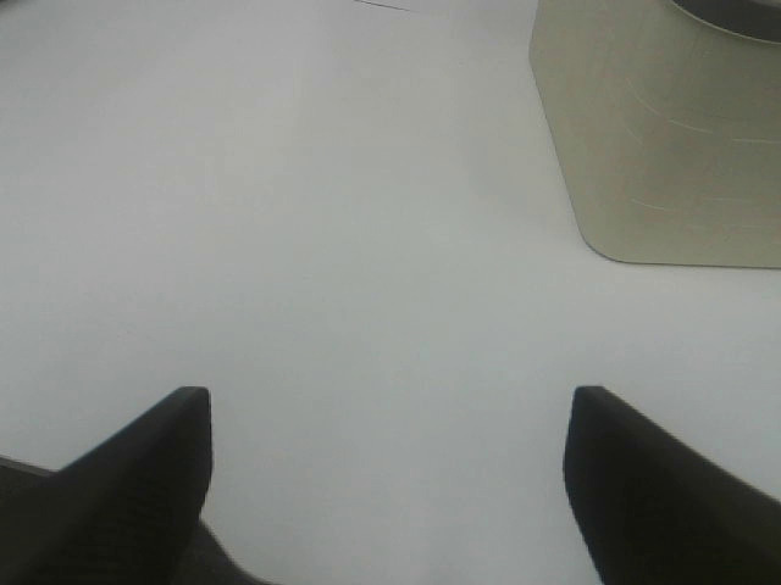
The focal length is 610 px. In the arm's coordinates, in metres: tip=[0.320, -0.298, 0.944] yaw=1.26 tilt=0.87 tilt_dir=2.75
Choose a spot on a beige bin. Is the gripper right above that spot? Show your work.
Beige bin: pixel (659, 160)
Spot straight below the gripper: (340, 538)
Error right in the picture ≈ 0.190 m
Error up in the picture ≈ 0.215 m
Picture right, in the arm's axes = (cos(yaw), sin(yaw)) = (cos(1.26), sin(1.26)) = (0.306, 0.952)
Picture up, in the arm's axes = (-sin(yaw), cos(yaw)) = (-0.952, 0.306)
Move = error right × picture right + error up × picture up = 0.190 × (0.306, 0.952) + 0.215 × (-0.952, 0.306) = (-0.147, 0.247) m
Goal = tip + move = (0.320, -0.298) + (-0.147, 0.247) = (0.173, -0.051) m
Length of the move = √((-0.147)² + 0.247²) = 0.287 m
Lined up (within 0.02 m)? 0.287 ≥ 0.02, so no
